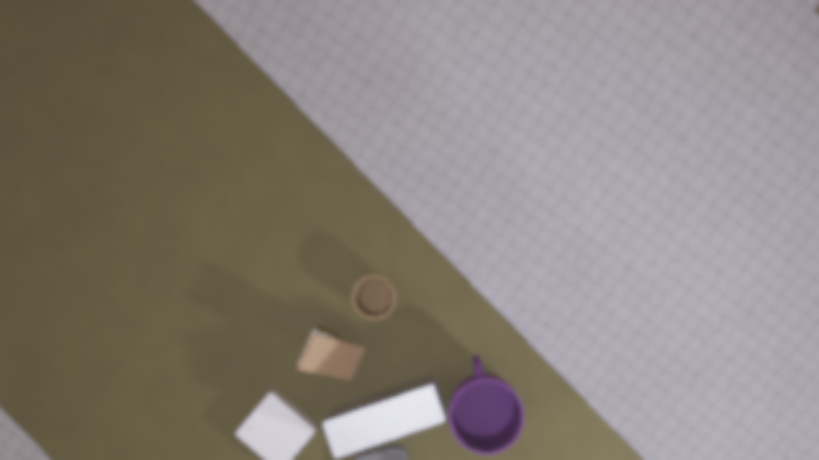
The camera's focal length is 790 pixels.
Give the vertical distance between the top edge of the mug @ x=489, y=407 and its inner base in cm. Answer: 8.3
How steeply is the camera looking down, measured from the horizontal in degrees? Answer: 87
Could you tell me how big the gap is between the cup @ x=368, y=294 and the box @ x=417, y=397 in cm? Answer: 9.8
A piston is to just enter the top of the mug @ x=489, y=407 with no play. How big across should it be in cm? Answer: 9.0
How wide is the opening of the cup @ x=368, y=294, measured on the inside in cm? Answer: 5.2
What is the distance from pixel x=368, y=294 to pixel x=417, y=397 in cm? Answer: 17.5
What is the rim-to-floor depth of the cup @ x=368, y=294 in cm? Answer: 4.1
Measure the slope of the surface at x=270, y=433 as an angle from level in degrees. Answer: 0
